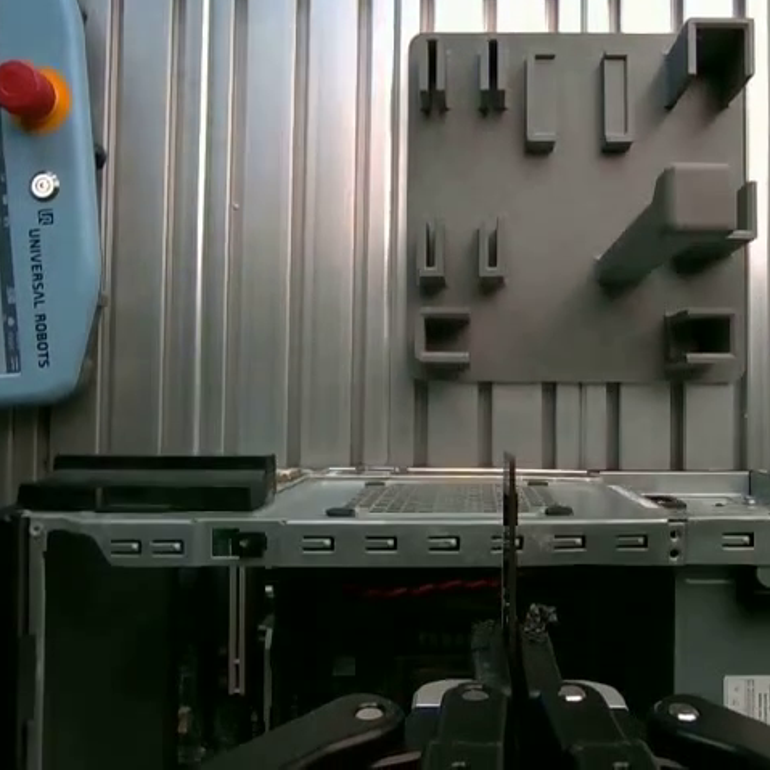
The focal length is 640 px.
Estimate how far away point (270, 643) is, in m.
0.31
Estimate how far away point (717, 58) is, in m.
0.39
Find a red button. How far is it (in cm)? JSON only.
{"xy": [23, 90], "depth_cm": 34.1}
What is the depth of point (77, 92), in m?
0.36
